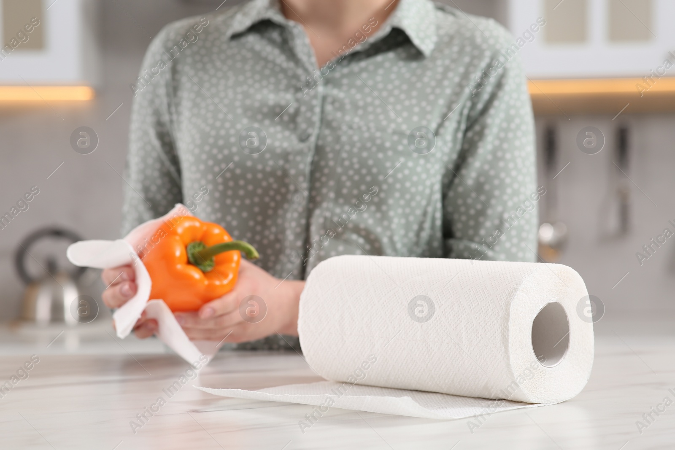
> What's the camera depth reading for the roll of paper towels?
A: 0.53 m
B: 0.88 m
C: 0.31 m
B
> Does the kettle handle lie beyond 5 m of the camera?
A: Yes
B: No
B
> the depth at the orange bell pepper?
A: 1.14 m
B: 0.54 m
A
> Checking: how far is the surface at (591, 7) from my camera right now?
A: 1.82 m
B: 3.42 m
A
